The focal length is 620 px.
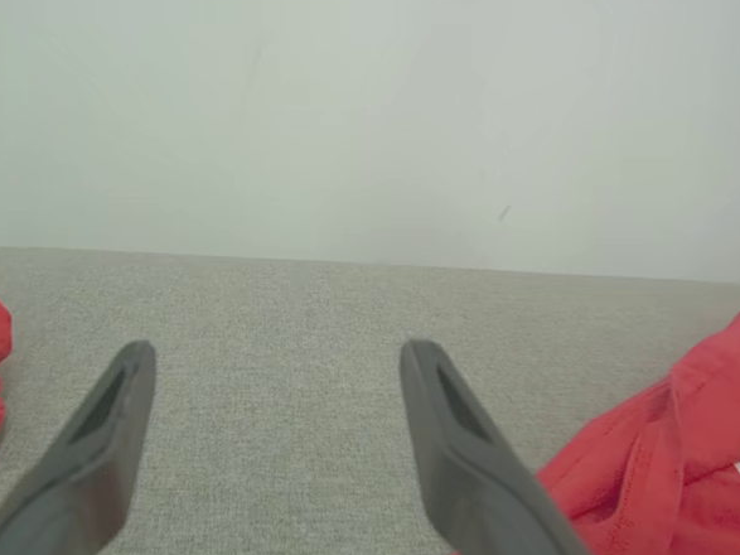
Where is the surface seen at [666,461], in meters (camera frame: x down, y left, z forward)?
(0.072, -0.115, 0.249)

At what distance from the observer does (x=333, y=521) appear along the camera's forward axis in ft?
0.742

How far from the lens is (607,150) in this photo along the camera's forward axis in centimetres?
65.3

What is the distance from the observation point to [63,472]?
0.071 m

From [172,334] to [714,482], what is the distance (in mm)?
265

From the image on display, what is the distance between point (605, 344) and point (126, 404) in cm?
34.9

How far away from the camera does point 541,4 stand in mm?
588

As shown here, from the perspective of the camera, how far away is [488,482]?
0.077m

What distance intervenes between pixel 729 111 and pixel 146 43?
55.9 centimetres

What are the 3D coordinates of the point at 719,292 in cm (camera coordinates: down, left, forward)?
(1.3, -26.7, 51.0)

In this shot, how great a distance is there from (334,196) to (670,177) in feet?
1.118

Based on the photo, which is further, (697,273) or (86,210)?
(697,273)

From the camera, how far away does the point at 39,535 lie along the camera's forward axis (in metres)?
0.063

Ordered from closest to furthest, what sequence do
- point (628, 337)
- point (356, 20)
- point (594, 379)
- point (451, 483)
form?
1. point (451, 483)
2. point (594, 379)
3. point (628, 337)
4. point (356, 20)

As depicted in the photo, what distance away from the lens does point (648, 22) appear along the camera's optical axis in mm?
612

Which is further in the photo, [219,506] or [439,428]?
[219,506]

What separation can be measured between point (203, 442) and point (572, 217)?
52.4cm

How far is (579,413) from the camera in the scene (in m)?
0.314

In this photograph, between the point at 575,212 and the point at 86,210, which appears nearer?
the point at 86,210

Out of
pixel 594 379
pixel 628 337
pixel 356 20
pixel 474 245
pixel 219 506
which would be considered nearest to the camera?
pixel 219 506

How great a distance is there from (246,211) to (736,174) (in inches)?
19.77

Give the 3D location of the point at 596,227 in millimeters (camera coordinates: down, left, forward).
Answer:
(-49, -234, 686)

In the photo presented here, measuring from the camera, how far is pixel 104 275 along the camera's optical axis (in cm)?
38.8
